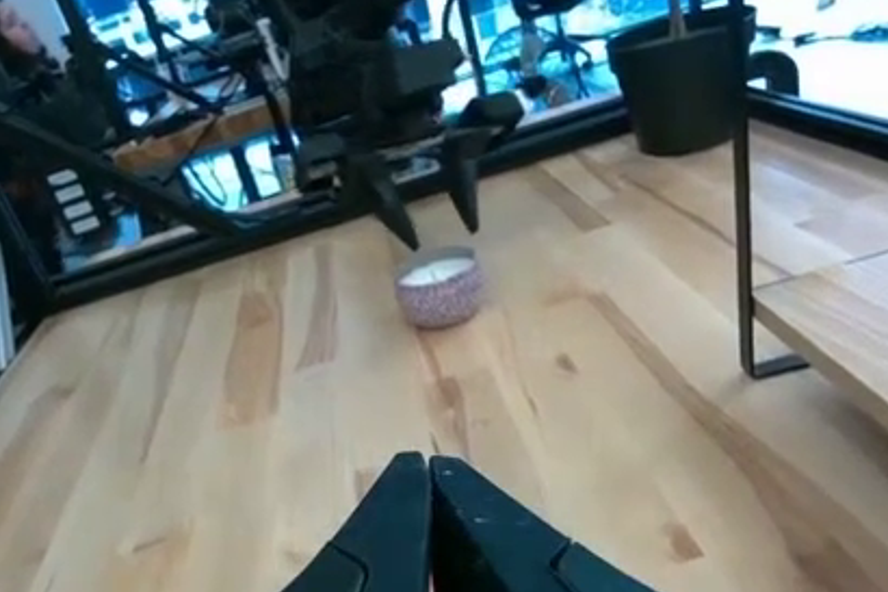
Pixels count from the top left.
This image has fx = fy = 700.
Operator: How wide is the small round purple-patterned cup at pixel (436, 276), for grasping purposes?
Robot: ~5.6 cm
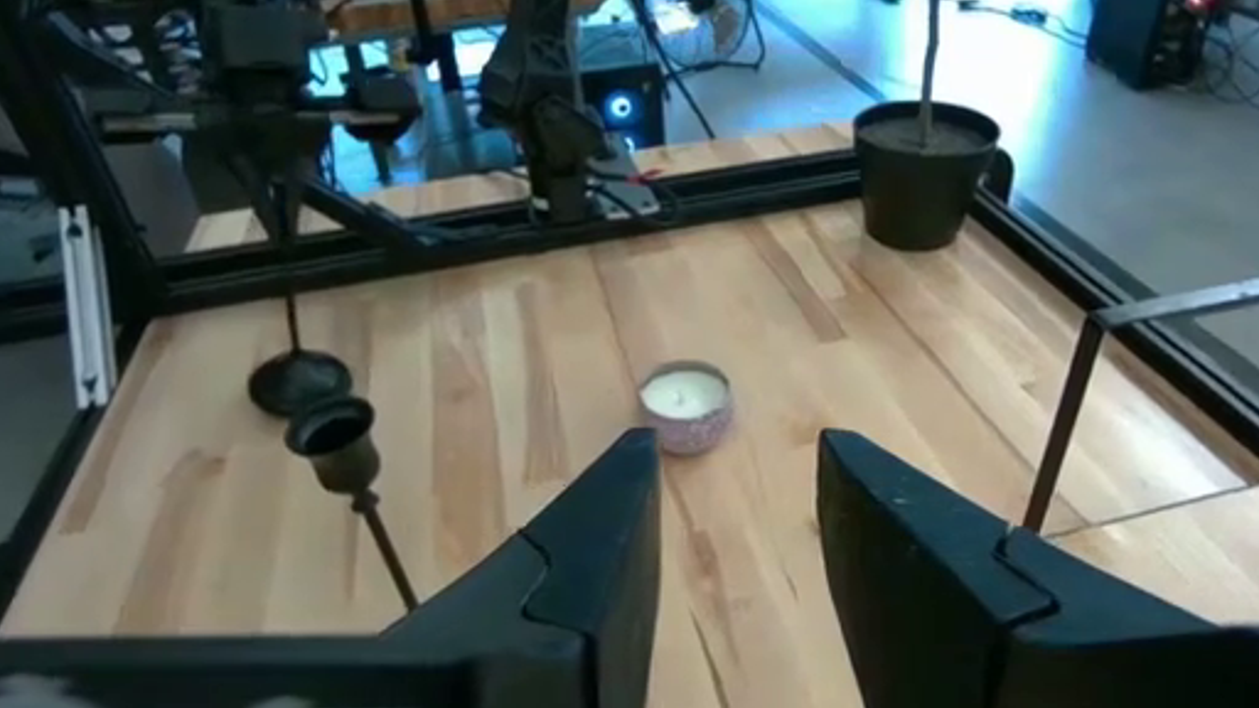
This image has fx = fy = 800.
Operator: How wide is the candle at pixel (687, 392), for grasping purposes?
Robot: ~5.4 cm
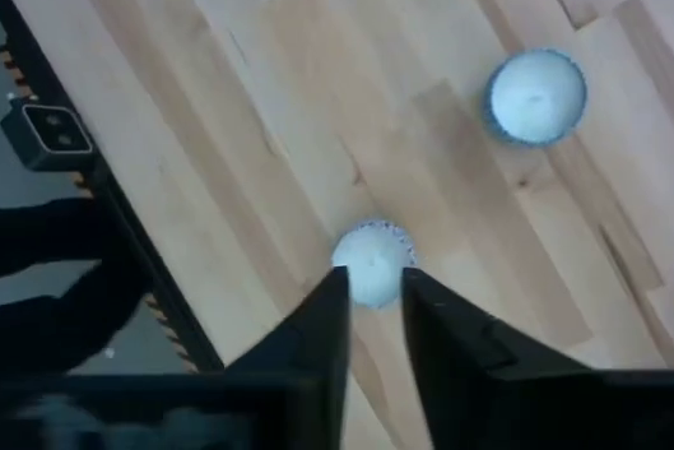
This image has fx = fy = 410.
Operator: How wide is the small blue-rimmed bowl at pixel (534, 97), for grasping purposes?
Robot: ~6.3 cm
